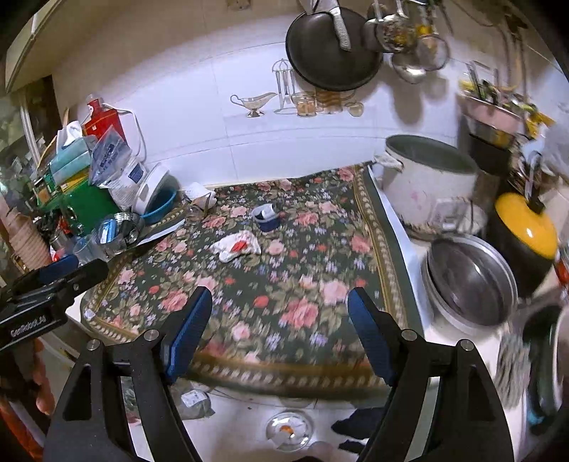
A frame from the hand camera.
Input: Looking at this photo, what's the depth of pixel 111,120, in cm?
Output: 51
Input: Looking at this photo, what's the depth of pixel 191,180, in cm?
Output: 70
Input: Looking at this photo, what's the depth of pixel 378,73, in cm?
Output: 40
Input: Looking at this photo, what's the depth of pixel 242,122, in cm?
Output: 56
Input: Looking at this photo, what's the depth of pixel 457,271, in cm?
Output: 30
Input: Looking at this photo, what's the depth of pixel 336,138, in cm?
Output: 55
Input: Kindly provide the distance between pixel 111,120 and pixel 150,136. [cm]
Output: 18
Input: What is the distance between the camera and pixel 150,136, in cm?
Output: 59
